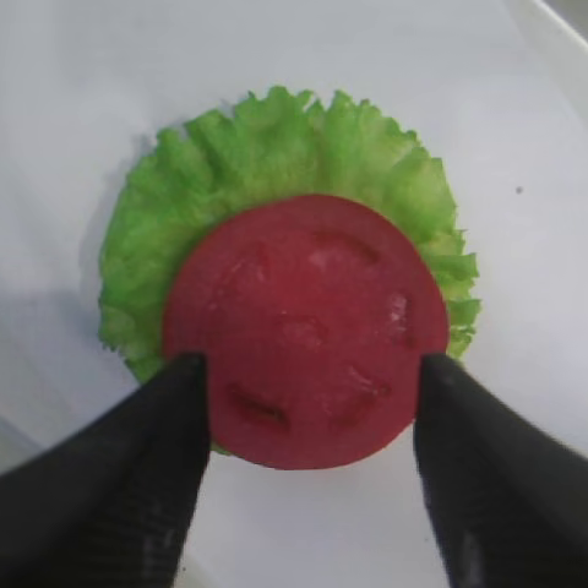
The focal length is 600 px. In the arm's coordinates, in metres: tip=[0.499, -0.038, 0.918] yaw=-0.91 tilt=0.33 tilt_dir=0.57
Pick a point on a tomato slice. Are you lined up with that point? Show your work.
Tomato slice: pixel (304, 328)
Where the gripper would land: (308, 353)
Offset right in the picture ≈ -0.001 m
Offset up in the picture ≈ 0.007 m
Picture right, in the arm's axes = (cos(yaw), sin(yaw)) = (cos(-0.91), sin(-0.91)) = (0.614, -0.790)
Picture up, in the arm's axes = (-sin(yaw), cos(yaw)) = (0.790, 0.614)
Move = offset right × picture right + offset up × picture up = -0.001 × (0.614, -0.790) + 0.007 × (0.790, 0.614) = (0.005, 0.005) m
Target = tip + move = (0.499, -0.038) + (0.005, 0.005) = (0.504, -0.033) m
Length of the move = √(0.005² + 0.005²) = 0.007 m
Lined up (within 0.02 m)? 0.007 < 0.02, so yes
